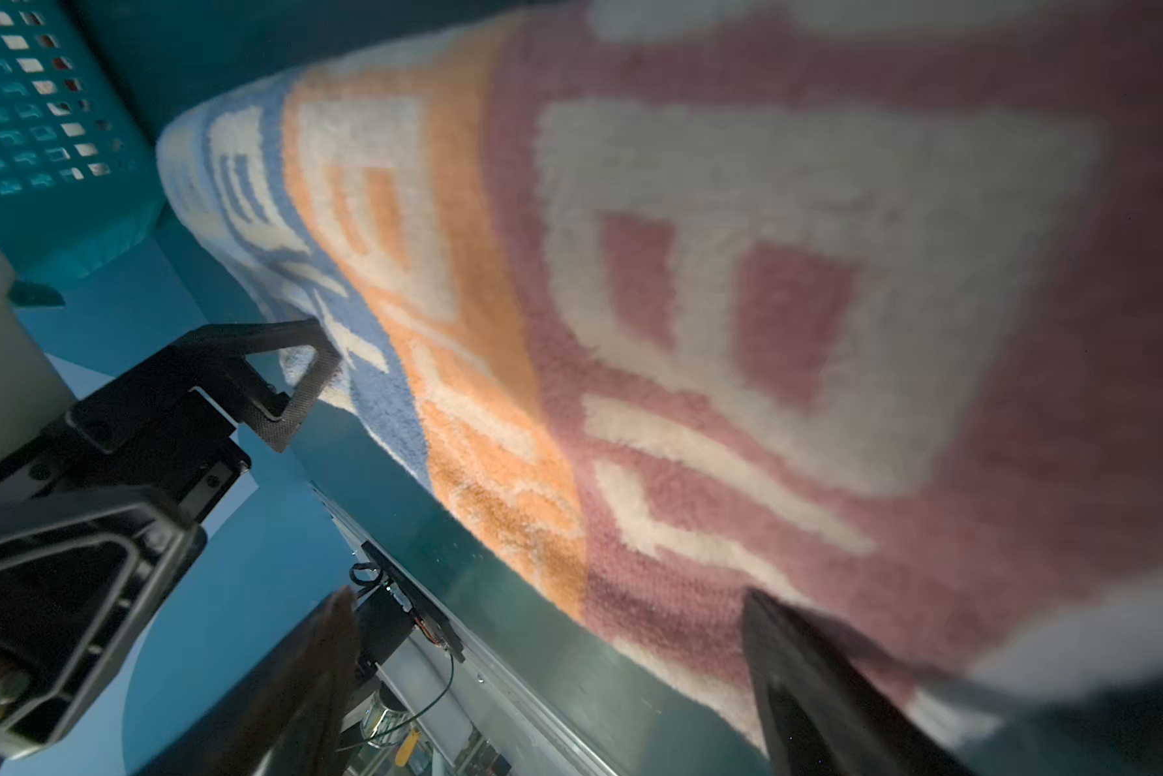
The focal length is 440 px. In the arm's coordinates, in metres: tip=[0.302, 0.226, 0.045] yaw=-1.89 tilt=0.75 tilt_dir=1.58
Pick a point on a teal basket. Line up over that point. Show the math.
Teal basket: pixel (30, 145)
Going straight down, the gripper lands at: (605, 527)
Gap right in the picture ≈ -0.350 m
Gap up in the picture ≈ 0.035 m
Picture right, in the arm's axes = (cos(yaw), sin(yaw)) = (cos(-1.89), sin(-1.89)) = (-0.314, -0.949)
Picture up, in the arm's axes = (-sin(yaw), cos(yaw)) = (0.949, -0.314)
Move = gap right × picture right + gap up × picture up = -0.350 × (-0.314, -0.949) + 0.035 × (0.949, -0.314) = (0.143, 0.321) m
Target = tip + move = (0.302, 0.226) + (0.143, 0.321) = (0.445, 0.547) m
Distance to move = √(0.143² + 0.321²) = 0.351 m
Lined up before moving (within 0.02 m)? 0.351 ≥ 0.02, so no
